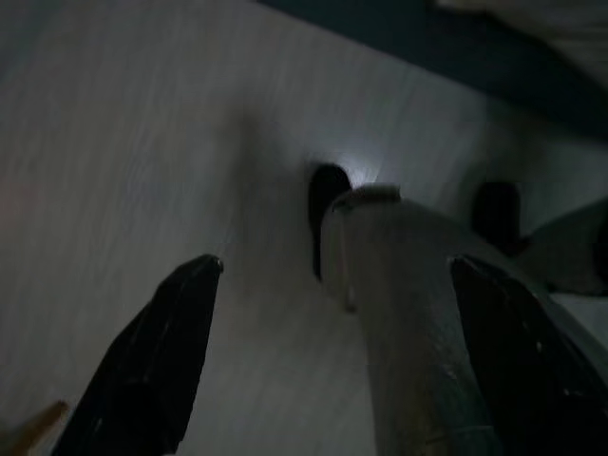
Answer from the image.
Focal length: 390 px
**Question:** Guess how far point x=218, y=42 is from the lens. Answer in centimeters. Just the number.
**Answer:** 57

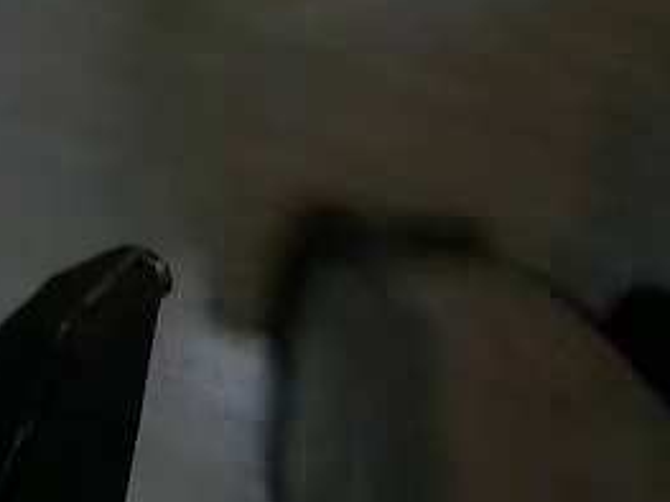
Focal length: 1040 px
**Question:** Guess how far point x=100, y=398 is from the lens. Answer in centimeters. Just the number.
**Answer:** 9

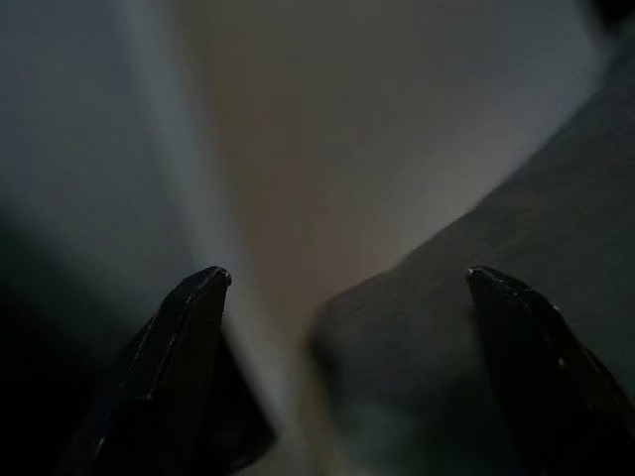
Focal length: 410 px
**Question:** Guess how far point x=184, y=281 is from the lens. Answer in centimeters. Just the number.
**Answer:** 10

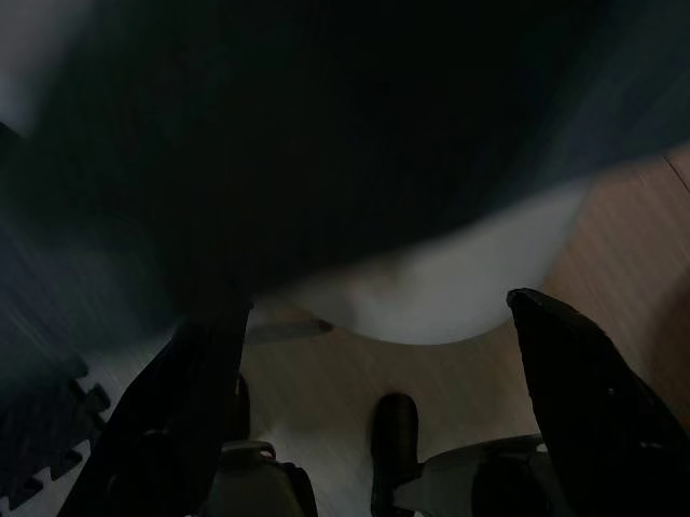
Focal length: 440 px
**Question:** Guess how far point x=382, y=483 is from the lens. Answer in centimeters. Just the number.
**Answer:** 57

